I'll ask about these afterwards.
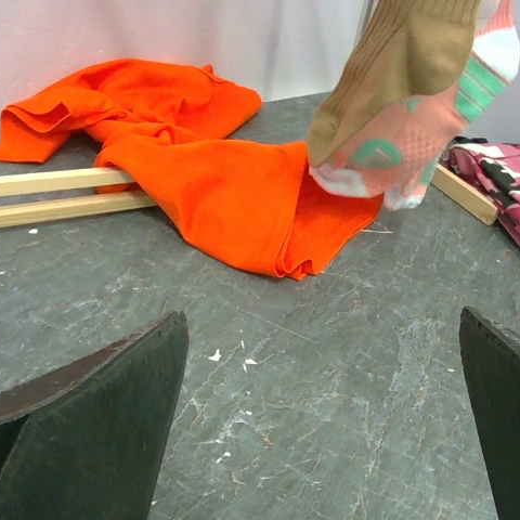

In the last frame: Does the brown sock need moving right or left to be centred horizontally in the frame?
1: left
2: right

1

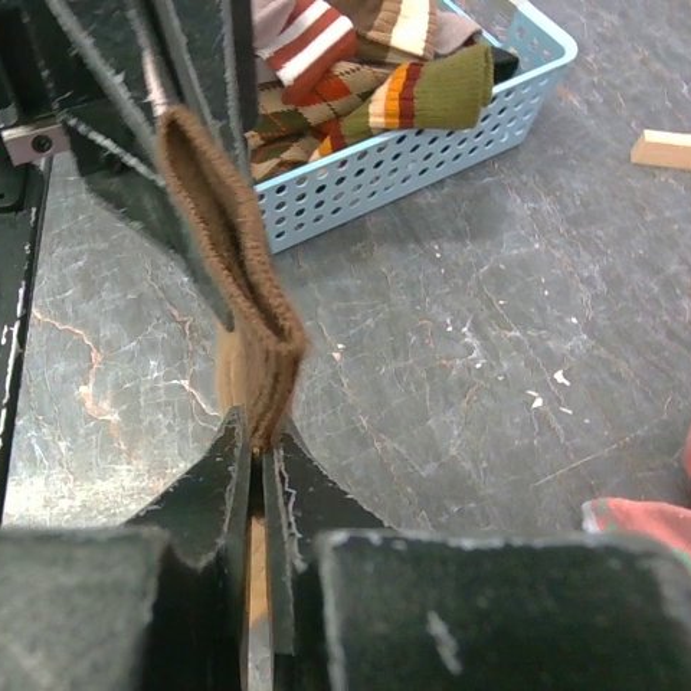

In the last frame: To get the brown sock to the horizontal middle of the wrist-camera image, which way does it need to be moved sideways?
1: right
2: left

1

